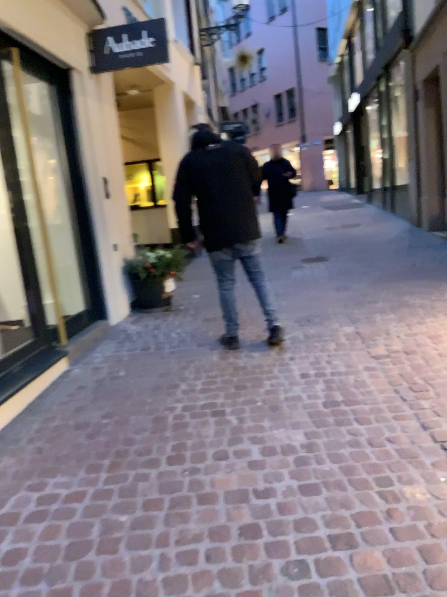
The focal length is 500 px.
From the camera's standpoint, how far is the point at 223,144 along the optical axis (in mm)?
3557

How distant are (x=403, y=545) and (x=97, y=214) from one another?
377 cm

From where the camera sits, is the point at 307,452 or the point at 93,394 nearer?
the point at 307,452

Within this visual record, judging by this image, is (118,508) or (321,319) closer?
(118,508)

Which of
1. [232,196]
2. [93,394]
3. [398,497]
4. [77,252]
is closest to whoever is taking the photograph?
[398,497]

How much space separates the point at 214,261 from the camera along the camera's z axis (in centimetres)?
374

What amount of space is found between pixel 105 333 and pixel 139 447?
6.74ft

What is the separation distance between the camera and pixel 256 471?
221cm

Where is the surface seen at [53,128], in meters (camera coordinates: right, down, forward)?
(-1.48, -1.43, 4.39)

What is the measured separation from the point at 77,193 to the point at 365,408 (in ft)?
10.4

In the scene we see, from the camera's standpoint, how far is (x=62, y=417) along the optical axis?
2.85 metres

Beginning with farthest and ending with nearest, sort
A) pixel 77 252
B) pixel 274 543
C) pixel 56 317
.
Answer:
pixel 77 252, pixel 56 317, pixel 274 543

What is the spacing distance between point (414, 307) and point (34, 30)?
3.72 m

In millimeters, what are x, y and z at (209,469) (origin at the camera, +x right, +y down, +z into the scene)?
(-58, 796, 2256)

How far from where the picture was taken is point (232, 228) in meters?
3.51

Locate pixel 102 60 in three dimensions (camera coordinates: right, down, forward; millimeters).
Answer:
(-1098, -2112, 4574)

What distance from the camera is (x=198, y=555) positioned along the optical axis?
1745 millimetres

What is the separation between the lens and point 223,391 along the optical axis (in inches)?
120

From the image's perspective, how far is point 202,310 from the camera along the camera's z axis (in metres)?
4.95

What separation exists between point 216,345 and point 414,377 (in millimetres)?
1501

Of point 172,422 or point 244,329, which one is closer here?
point 172,422

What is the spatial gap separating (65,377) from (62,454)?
1069mm

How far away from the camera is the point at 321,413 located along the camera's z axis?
8.85 ft
